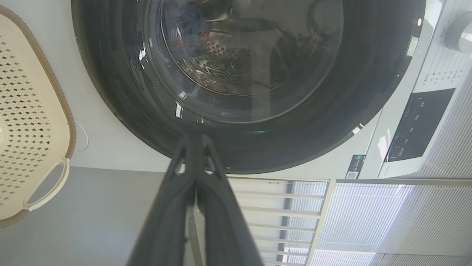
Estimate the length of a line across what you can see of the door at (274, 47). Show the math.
Real span ≈ 45.9 cm
Endpoints: (79, 47), (406, 47)
Span in the image = 406 - 79 = 327 px
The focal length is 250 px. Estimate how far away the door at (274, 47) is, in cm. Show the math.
Distance from the camera = focal length × real span / span in the image = 250 × 45.9 / 327 = 35.1 cm
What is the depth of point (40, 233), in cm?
56.0
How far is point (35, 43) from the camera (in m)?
0.396
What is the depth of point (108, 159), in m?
0.557
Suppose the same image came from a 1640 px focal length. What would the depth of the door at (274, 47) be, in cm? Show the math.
Distance from the camera = focal length × real span / span in the image = 1640 × 45.9 / 327 = 230.2 cm
